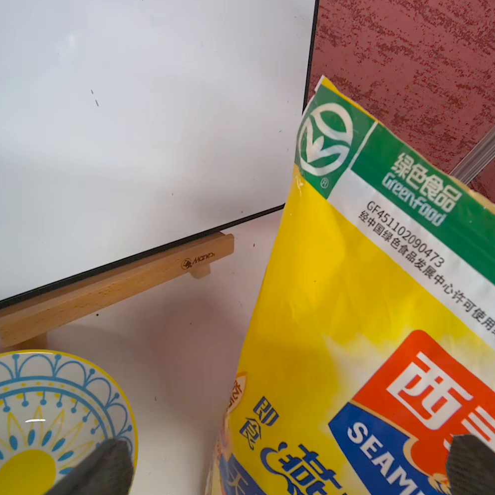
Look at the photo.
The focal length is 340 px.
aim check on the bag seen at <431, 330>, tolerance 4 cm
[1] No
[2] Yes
1
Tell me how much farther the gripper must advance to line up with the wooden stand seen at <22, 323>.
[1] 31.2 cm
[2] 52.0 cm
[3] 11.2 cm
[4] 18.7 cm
3
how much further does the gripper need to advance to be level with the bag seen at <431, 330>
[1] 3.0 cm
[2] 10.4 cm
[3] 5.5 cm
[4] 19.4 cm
3
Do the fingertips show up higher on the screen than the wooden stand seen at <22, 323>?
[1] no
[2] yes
1
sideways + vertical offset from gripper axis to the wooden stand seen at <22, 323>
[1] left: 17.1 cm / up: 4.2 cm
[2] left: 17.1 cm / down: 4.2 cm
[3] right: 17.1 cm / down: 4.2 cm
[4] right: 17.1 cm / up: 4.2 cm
2
